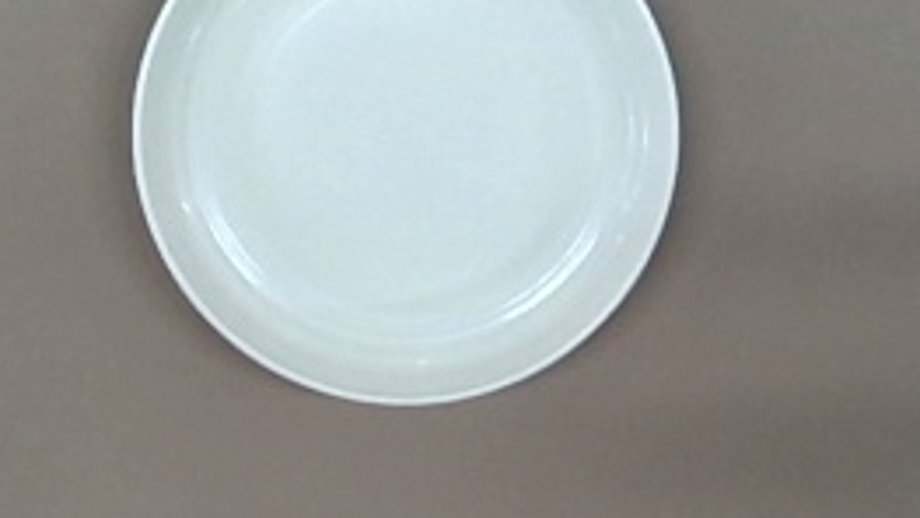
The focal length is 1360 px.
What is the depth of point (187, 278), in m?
0.508
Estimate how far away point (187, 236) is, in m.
0.510
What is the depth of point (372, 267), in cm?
52.4
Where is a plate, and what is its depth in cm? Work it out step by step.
Pixel: (407, 92)
Edge pixels: (134, 134), (676, 134)
Size in the image = 676 - 134 = 542 px
Real size ≈ 19.8 cm
Distance = focal length · real size / size in the image = 1360 · 19.8 / 542 = 49.7 cm
